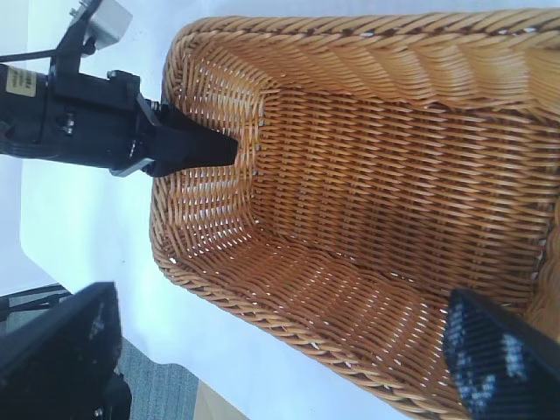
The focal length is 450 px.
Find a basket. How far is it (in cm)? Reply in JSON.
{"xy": [367, 175], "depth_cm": 31.4}
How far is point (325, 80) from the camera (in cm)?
30.7
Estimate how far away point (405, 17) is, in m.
0.215
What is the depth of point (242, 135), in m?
0.365
